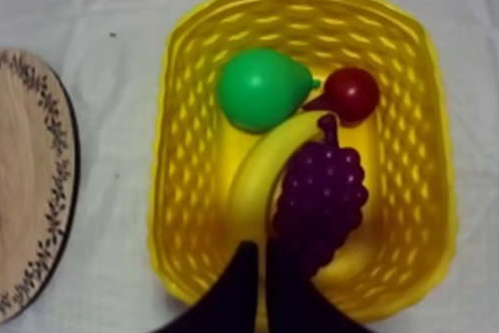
open gripper how much for the pear at pixel (x=260, y=86)? -> 0.068 metres
Now find how far the banana at pixel (x=260, y=172) is from the pear at pixel (x=260, y=86). -> 0.064 metres
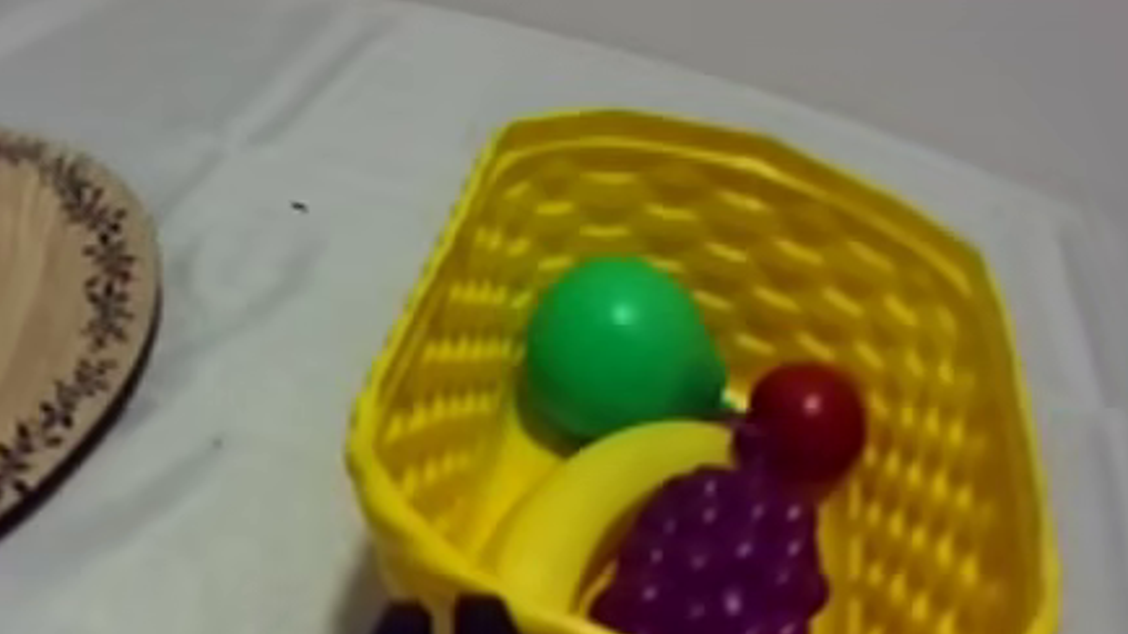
open gripper how much for the round green fruit at pixel (x=619, y=346)? -> 0.066 metres
Now find how far the small red fruit at pixel (x=807, y=422) is from the round green fruit at pixel (x=619, y=346). -> 0.076 metres
